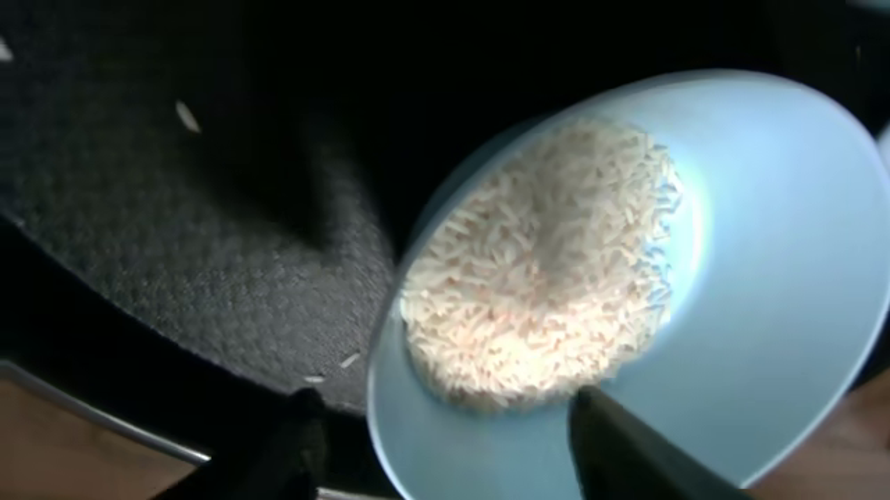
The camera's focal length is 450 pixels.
Q1. Please tell me the depth of the rice-filled bowl at (779, 250) as seen from the camera. Answer in millimetres. Answer in a sentence.
A1. It's 117 mm away.

Q2. Identify whether the rice-filled bowl at (779, 250) is left or right of the gripper in the image. Answer in a sentence.
A2. That's right.

Q3. Please tell me how far I should go up or down in the gripper frame to center on the rice-filled bowl at (779, 250). Answer in millimetres. Answer in a sentence.
A3. Moving 21 mm up aligns it.

